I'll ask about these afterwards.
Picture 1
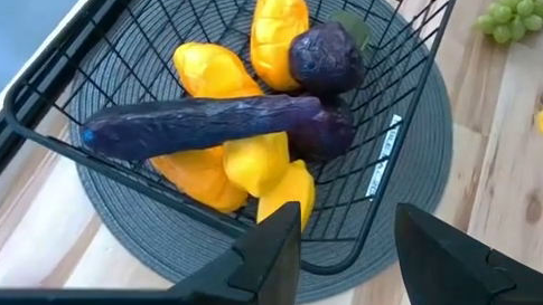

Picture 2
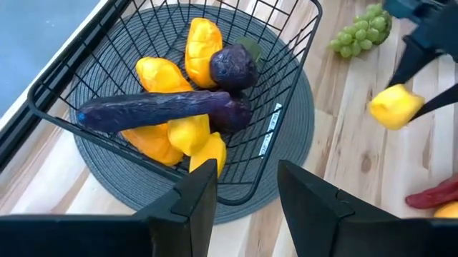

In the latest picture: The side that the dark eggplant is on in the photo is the left.
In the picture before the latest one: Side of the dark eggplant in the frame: left.
